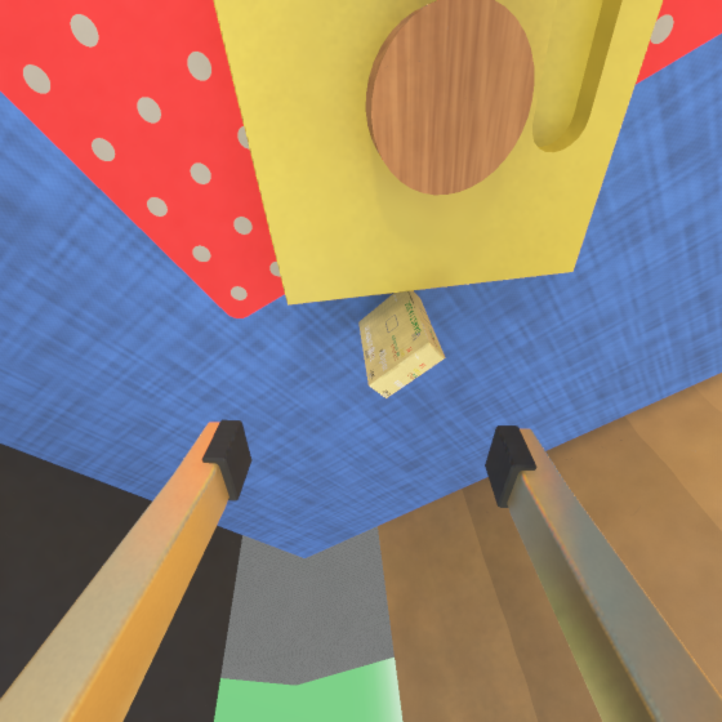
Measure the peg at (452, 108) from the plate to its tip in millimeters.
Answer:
19
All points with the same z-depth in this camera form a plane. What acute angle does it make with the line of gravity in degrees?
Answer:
49
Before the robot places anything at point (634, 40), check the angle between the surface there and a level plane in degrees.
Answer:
0
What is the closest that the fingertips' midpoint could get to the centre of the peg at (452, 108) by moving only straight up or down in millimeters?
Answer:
82
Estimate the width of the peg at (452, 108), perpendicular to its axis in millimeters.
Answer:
54
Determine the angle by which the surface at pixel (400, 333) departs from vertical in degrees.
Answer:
0
